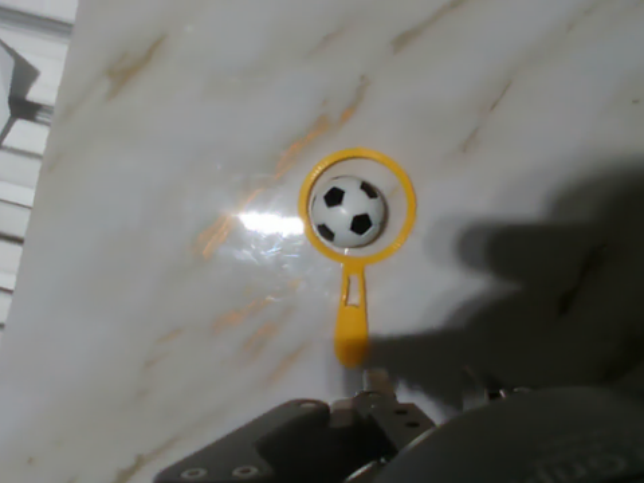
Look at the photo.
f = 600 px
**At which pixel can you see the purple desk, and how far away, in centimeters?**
I don't see the purple desk anywhere in the frame.

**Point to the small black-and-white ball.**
(350,209)

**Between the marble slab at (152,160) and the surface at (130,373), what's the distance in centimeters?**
I'd say 11.2 centimeters.

